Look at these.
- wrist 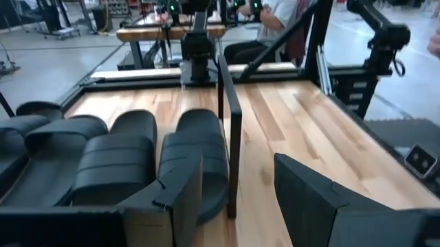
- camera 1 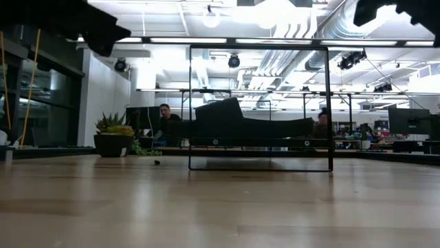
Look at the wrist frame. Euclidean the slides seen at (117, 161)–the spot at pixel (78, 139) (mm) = 152
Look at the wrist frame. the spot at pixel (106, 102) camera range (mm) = 655
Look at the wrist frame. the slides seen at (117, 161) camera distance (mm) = 287
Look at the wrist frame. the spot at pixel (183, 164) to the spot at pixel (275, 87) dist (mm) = 671
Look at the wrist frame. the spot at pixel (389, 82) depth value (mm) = 3018
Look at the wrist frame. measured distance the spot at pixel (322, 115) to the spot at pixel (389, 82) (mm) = 3232
